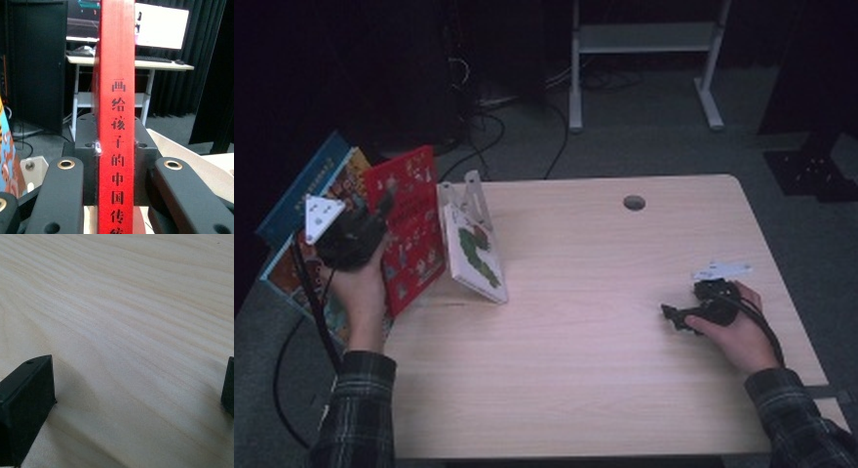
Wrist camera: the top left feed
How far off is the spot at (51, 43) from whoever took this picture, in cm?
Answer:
156.9cm
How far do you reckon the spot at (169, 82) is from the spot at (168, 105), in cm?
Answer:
30.7cm
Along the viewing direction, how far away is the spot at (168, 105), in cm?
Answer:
284.4cm
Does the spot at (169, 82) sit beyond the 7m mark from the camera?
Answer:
nope
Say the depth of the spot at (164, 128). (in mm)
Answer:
2553mm
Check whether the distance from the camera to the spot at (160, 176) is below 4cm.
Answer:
nope
